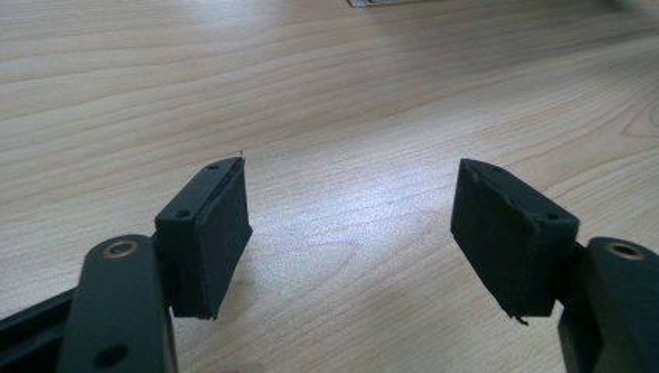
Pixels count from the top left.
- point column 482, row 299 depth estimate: 12.8 cm
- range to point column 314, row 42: 18.5 cm
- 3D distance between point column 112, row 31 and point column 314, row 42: 10.0 cm
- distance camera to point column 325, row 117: 15.9 cm
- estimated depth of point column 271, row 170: 14.0 cm
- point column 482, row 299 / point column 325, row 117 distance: 10.2 cm
